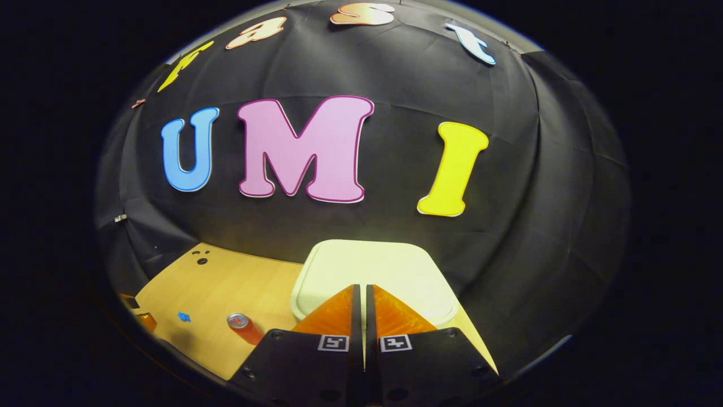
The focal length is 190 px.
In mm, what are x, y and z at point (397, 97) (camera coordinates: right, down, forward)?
(86, -305, 355)

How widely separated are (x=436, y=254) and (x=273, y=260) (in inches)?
24.83

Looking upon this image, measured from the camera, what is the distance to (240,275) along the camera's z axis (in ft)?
1.701

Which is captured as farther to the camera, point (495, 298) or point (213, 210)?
point (495, 298)

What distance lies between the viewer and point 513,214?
51.7cm

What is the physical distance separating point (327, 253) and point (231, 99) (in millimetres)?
524

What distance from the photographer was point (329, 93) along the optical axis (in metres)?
0.344

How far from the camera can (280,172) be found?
0.428 meters

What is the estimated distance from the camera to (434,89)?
1.115 ft

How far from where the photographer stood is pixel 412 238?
0.550 m

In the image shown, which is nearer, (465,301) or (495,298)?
(495,298)

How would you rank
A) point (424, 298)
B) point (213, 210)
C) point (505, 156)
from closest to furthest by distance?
point (424, 298)
point (505, 156)
point (213, 210)

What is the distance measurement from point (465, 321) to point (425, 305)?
399 mm

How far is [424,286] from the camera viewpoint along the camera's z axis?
0.209 metres

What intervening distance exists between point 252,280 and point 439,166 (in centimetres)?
72.6

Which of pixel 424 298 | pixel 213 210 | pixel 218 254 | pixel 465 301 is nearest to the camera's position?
pixel 424 298

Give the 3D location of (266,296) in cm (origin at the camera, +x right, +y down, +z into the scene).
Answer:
(-29.7, 30.9, 45.5)

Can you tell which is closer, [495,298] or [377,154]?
[377,154]

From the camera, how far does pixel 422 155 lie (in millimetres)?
425

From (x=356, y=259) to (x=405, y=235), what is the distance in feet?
0.997

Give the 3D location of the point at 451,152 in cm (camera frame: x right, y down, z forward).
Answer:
(23.8, -17.2, 41.9)

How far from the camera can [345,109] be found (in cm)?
36.5

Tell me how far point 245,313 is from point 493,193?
86.7cm
